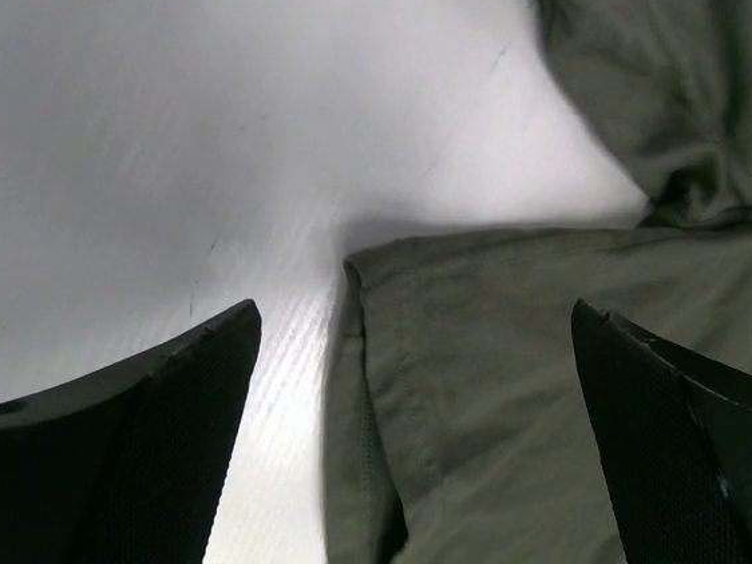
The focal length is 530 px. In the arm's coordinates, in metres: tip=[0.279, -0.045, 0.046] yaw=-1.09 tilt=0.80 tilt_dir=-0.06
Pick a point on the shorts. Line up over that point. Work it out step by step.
Shorts: at (495, 364)
Where the gripper would land: (360, 279)
Error right in the picture ≈ 0.058 m
Error up in the picture ≈ -0.044 m
Picture right, in the arm's axes = (cos(yaw), sin(yaw)) = (cos(-1.09), sin(-1.09)) = (0.462, -0.887)
Picture up, in the arm's axes = (-sin(yaw), cos(yaw)) = (0.887, 0.462)
Move = error right × picture right + error up × picture up = 0.058 × (0.462, -0.887) + (-0.044) × (0.887, 0.462) = (-0.012, -0.072) m
New position = tip + move = (0.279, -0.045) + (-0.012, -0.072) = (0.267, -0.117) m
Distance to move = √((-0.012)² + (-0.072)²) = 0.073 m
Lined up before the move (within 0.02 m)? 0.073 ≥ 0.02, so no
